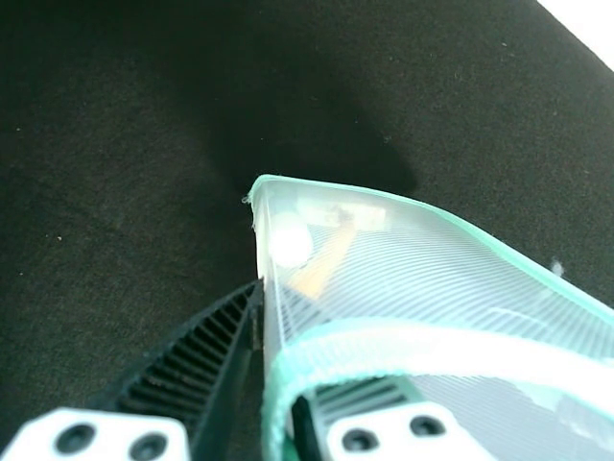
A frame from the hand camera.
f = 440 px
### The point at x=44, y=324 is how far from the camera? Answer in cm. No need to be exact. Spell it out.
twenty-three centimetres

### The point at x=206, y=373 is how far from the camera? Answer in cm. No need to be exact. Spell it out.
nine centimetres

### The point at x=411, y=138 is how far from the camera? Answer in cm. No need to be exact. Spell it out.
twenty-four centimetres

